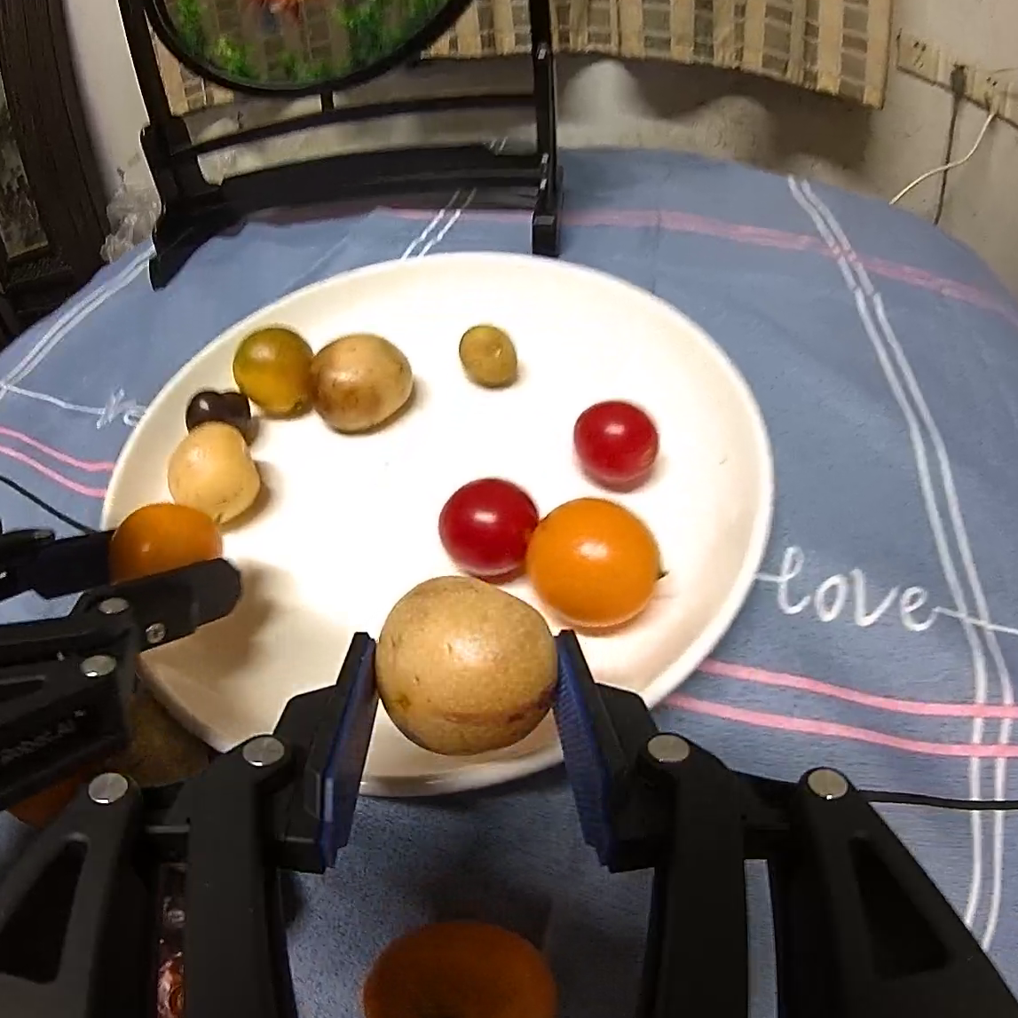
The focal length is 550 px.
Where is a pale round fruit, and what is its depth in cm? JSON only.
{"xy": [468, 668], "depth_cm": 10.1}
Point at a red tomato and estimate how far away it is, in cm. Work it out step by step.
Position in the image: (616, 440)
Opposite edges: (616, 401), (616, 488)
Size in pixels = 488 − 401 = 87 px
Physical size ≈ 3.1 cm
Distance from the camera = focal length × physical size / size in pixels = 550 × 3.1 / 87 = 19.6 cm
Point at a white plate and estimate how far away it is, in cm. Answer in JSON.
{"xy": [340, 540], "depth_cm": 20.0}
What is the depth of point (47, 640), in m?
0.083
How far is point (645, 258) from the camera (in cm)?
31.2
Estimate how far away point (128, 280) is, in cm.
41.1
